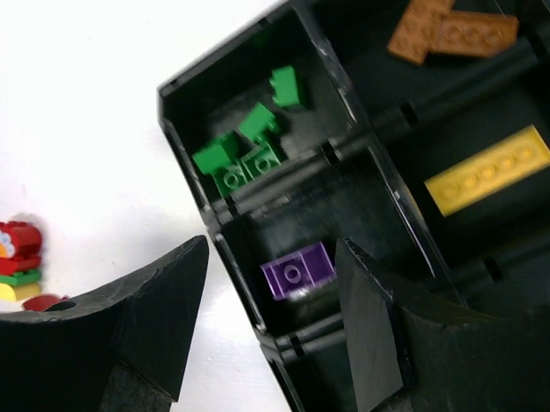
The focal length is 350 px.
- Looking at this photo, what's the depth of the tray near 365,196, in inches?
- 12.8 in
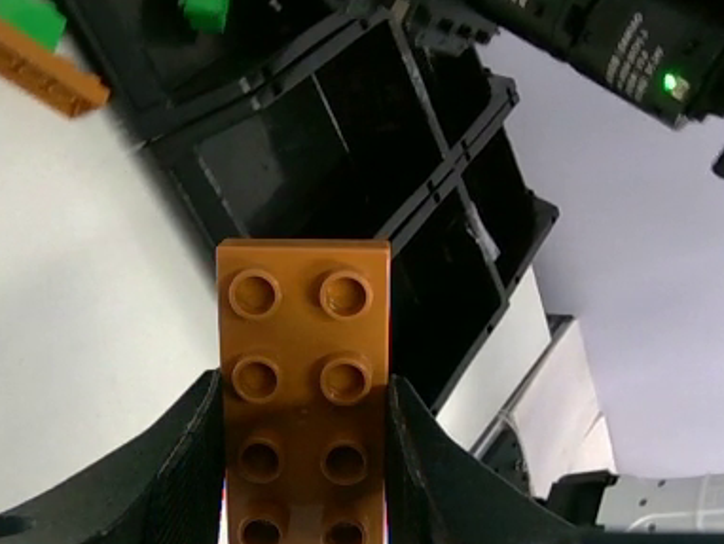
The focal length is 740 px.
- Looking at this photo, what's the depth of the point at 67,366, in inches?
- 14.7 in
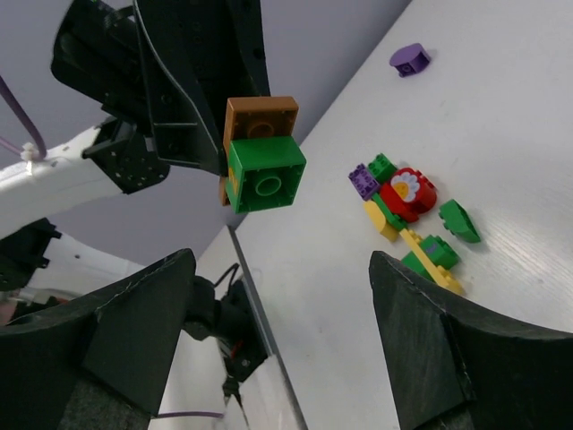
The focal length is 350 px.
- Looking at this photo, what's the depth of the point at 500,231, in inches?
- 14.9 in
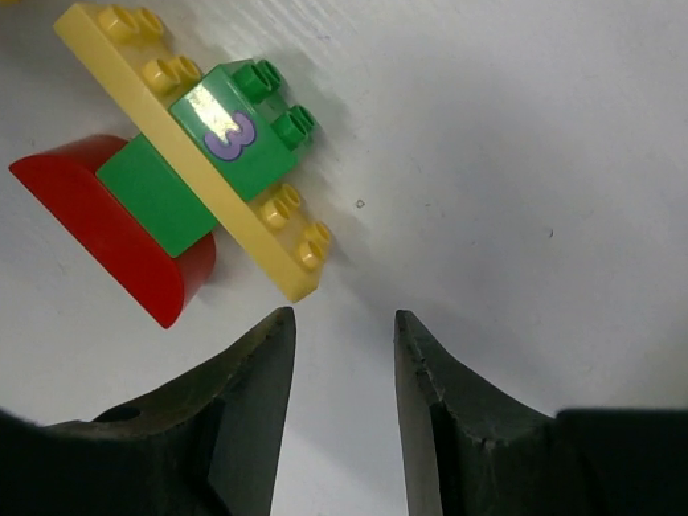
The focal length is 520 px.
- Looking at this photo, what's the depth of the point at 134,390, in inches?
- 8.4 in
